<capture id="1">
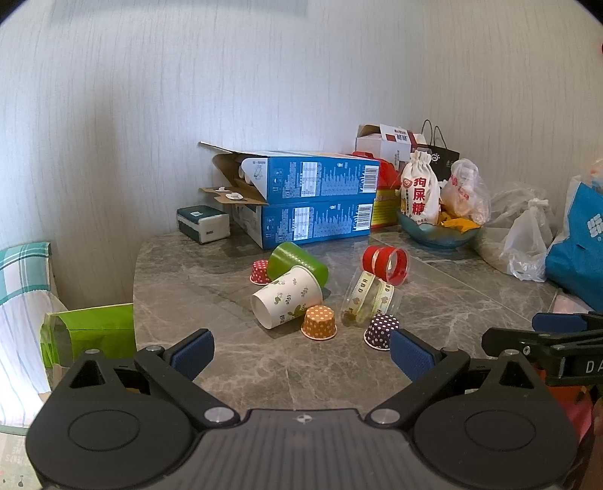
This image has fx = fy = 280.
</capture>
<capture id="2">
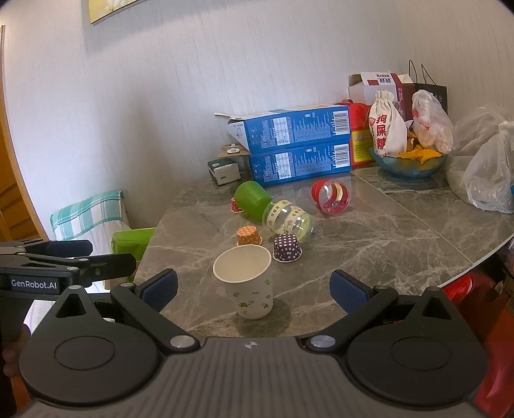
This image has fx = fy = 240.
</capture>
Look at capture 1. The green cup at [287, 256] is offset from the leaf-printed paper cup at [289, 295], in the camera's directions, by 1 cm to the left, 5 cm up and 8 cm forward.
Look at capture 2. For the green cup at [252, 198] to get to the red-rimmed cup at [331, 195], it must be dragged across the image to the right.
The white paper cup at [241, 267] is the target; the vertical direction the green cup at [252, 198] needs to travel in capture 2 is down.
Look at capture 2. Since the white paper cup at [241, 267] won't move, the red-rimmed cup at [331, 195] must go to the left in the image to meet it.
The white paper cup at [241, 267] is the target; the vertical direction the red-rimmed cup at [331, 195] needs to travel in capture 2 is down.
